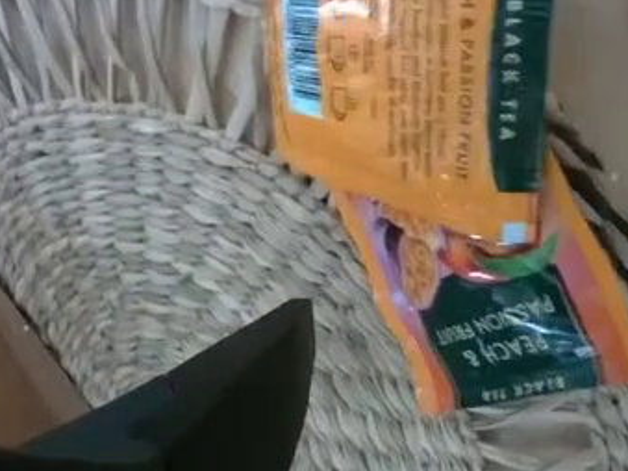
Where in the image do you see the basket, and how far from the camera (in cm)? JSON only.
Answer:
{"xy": [75, 195], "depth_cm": 21.5}

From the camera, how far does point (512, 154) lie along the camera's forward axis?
10.4 cm

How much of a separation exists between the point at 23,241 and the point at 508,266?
187mm

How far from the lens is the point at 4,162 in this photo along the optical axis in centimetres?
22.7

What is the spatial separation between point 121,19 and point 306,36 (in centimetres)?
7.3

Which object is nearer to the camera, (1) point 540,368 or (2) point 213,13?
(1) point 540,368

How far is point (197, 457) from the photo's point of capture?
69 mm

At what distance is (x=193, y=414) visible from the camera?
2.74 inches

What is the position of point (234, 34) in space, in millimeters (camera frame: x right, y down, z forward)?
(-19, -51, 158)

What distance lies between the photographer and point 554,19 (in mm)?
116

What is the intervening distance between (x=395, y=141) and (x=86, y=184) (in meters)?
0.12

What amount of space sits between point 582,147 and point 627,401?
6.1 cm

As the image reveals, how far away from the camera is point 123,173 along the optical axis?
19.9 centimetres

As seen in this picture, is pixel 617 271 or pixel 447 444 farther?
pixel 447 444

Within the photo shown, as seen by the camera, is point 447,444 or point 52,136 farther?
point 52,136

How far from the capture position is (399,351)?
0.534ft

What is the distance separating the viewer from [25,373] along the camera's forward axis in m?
0.24

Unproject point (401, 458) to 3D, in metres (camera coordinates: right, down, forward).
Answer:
(0.026, 0.065, 0.176)
